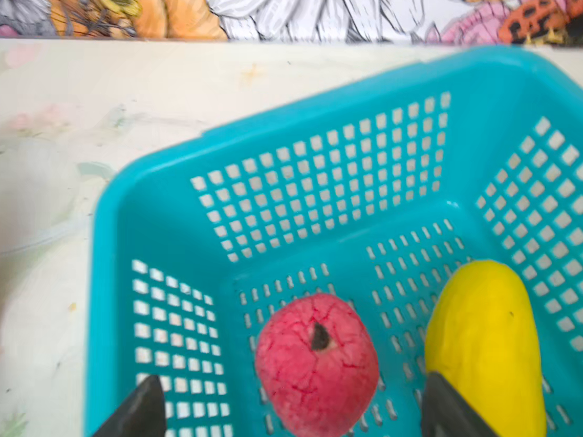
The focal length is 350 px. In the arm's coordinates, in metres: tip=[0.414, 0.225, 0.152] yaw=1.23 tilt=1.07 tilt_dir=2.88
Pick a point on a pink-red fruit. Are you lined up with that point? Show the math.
Pink-red fruit: at (316, 367)
Where the gripper would land if lowered vertically: (314, 416)
Gap right in the image ≈ 0.003 m
Gap up in the image ≈ 0.018 m
Image right, in the arm's axes = (cos(yaw), sin(yaw)) = (cos(1.23), sin(1.23)) = (0.334, 0.942)
Image up, in the arm's axes = (-sin(yaw), cos(yaw)) = (-0.942, 0.334)
Move = gap right × image right + gap up × image up = 0.003 × (0.334, 0.942) + 0.018 × (-0.942, 0.334) = (-0.016, 0.009) m
Target = tip + move = (0.414, 0.225) + (-0.016, 0.009) = (0.398, 0.234) m
Length of the move = √((-0.016)² + 0.009²) = 0.018 m
Lined up (within 0.02 m)? 0.018 < 0.02, so yes
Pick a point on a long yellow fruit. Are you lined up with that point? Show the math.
Long yellow fruit: at (485, 349)
Where the gripper would land if lowered vertically: (314, 416)
Gap right in the image ≈ 0.085 m
Gap up in the image ≈ 0.025 m
Image right, in the arm's axes = (cos(yaw), sin(yaw)) = (cos(1.23), sin(1.23)) = (0.334, 0.942)
Image up, in the arm's axes = (-sin(yaw), cos(yaw)) = (-0.942, 0.334)
Move = gap right × image right + gap up × image up = 0.085 × (0.334, 0.942) + 0.025 × (-0.942, 0.334) = (0.005, 0.088) m
Target = tip + move = (0.414, 0.225) + (0.005, 0.088) = (0.419, 0.313) m
Length of the move = √(0.005² + 0.088²) = 0.088 m
Lined up (within 0.02 m)? 0.088 ≥ 0.02, so no
